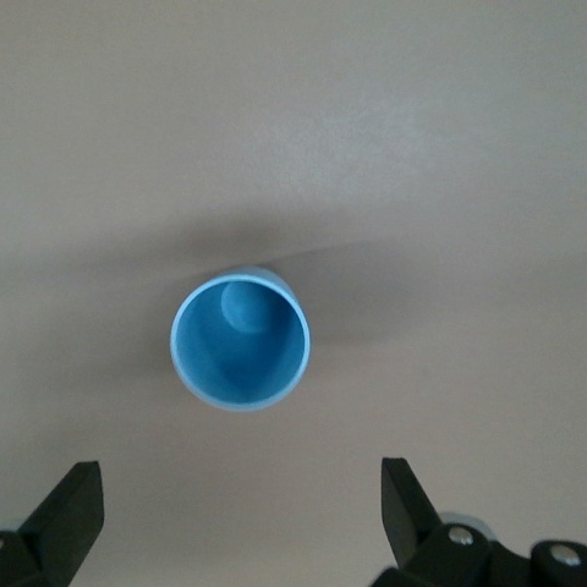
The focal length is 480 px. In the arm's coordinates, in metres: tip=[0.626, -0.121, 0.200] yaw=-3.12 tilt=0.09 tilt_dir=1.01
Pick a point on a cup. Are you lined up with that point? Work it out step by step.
Cup: at (240, 341)
Going straight down, the gripper lands at: (269, 321)
Error right in the image ≈ -0.021 m
Error up in the image ≈ -0.013 m
Image right, in the arm's axes = (cos(yaw), sin(yaw)) = (cos(-3.12), sin(-3.12)) = (-1.000, -0.022)
Image up, in the arm's axes = (-sin(yaw), cos(yaw)) = (0.022, -1.000)
Move = error right × image right + error up × image up = -0.021 × (-1.000, -0.022) + (-0.013) × (0.022, -1.000) = (0.021, 0.013) m
New position = tip + move = (0.626, -0.121) + (0.021, 0.013) = (0.647, -0.108) m
Distance to move = √(0.021² + 0.013²) = 0.025 m
Lined up (within 0.02 m)? 0.025 ≥ 0.02, so no
